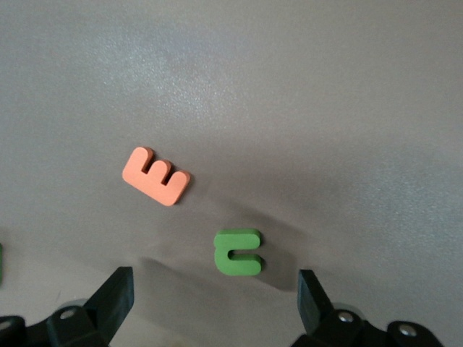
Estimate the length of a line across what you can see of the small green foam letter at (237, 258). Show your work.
Physical span ≈ 2.4 cm
Edges: (236, 229), (238, 275)
Apparent span = √((238 − 236)² + (275 − 229)²) = 46 px
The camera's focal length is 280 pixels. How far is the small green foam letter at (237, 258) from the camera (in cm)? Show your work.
Distance from the camera = focal length × physical span ÷ apparent span = 280 × 2.4 ÷ 46 = 14.6 cm
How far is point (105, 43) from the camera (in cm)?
14.3
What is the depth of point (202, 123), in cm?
14.5
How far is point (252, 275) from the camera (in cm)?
14.9
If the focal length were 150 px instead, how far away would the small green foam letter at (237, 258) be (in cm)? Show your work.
Distance from the camera = focal length × physical span ÷ apparent span = 150 × 2.4 ÷ 46 = 7.8 cm
